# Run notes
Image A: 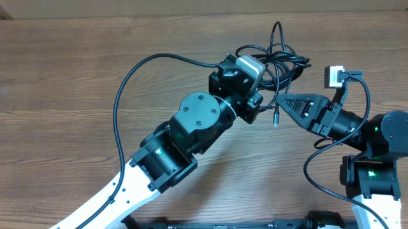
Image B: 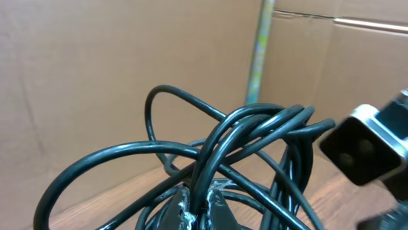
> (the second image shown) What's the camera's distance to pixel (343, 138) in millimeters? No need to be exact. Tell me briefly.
161 mm or so.
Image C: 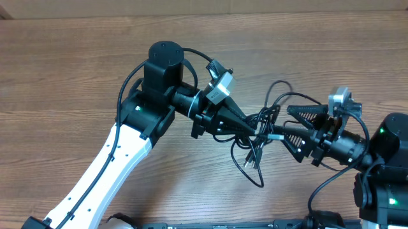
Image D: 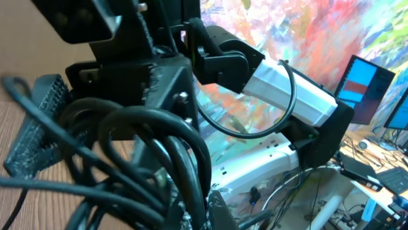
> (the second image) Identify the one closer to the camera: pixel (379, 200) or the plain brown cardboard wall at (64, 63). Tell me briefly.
the plain brown cardboard wall at (64, 63)
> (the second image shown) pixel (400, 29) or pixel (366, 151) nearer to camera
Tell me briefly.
Pixel (366, 151), I think.
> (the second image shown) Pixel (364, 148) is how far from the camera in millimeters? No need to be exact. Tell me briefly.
Pixel (364, 148) sits about 152 mm away.
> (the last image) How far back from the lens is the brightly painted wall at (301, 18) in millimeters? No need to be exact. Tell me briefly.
The camera is 1085 mm from the brightly painted wall at (301, 18).
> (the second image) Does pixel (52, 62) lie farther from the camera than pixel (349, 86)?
No
